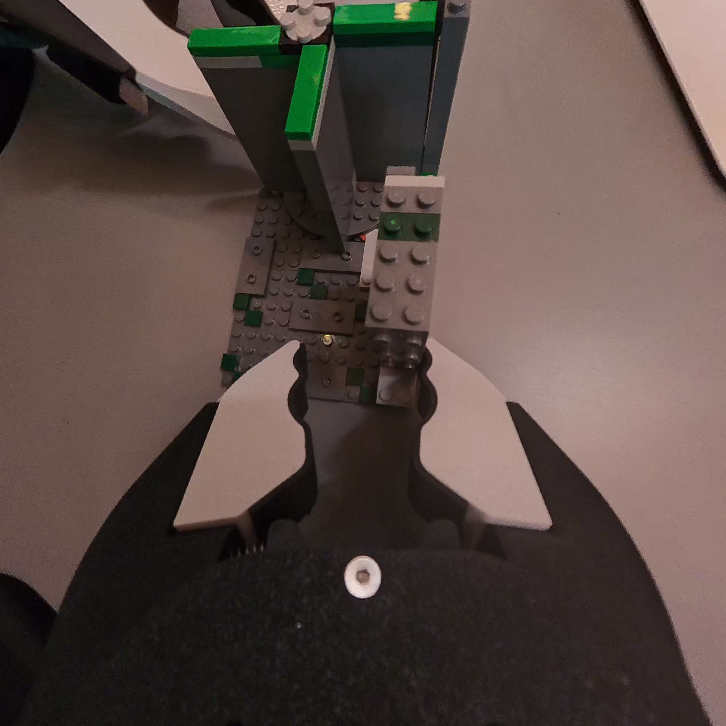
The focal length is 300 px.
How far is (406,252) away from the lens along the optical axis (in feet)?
0.266

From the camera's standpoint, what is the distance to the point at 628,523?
12.7cm

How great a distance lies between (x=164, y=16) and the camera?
0.525 feet

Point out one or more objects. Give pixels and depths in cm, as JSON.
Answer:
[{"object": "studded grey tower", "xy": [404, 275], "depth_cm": 8.0}]

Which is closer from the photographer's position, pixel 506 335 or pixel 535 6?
pixel 506 335

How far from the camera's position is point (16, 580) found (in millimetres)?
150

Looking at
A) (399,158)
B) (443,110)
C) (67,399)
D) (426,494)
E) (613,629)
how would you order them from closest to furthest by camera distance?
(613,629) < (426,494) < (443,110) < (399,158) < (67,399)

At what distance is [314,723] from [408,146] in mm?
177

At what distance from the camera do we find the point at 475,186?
6.39 inches

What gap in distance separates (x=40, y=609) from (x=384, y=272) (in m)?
0.221

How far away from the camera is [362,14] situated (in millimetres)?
97

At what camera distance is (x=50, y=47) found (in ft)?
0.428

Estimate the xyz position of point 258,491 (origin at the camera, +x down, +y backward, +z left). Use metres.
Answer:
(0.028, -0.067, 0.023)

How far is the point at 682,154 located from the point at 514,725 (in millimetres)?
234

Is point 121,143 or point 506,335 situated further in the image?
point 121,143

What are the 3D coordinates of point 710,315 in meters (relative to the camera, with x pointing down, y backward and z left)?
(-0.021, -0.138, -0.157)

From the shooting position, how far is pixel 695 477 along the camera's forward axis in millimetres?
127

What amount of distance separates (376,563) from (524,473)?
0.135 feet
